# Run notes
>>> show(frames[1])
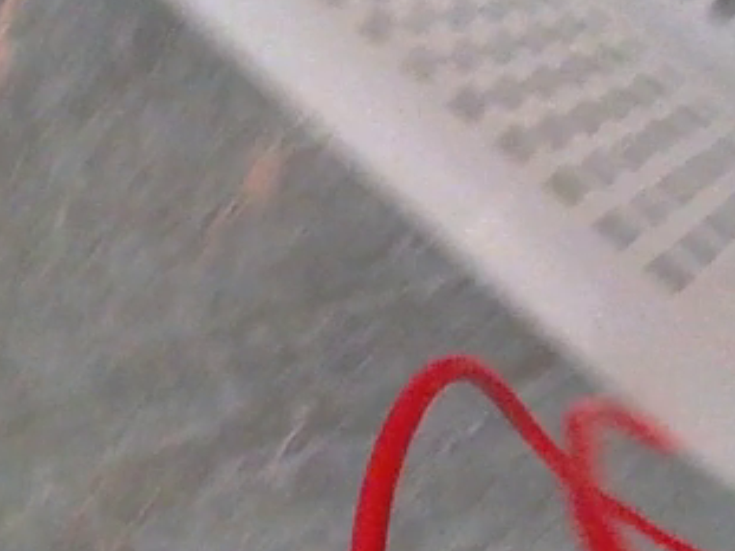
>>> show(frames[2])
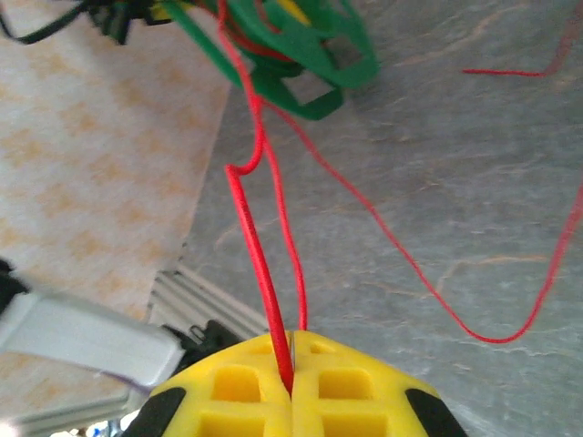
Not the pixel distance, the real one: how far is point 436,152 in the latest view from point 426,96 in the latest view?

7.4cm

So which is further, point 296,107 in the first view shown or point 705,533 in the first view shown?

point 296,107 in the first view shown

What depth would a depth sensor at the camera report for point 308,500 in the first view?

28.6cm

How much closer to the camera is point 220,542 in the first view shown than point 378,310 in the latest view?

11.3cm

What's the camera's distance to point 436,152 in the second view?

40.3cm

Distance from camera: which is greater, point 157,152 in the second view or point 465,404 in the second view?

point 157,152 in the second view

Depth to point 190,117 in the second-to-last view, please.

28.8cm

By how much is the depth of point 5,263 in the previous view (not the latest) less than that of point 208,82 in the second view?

41.1cm

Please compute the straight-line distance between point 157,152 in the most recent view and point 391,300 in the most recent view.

53.1cm

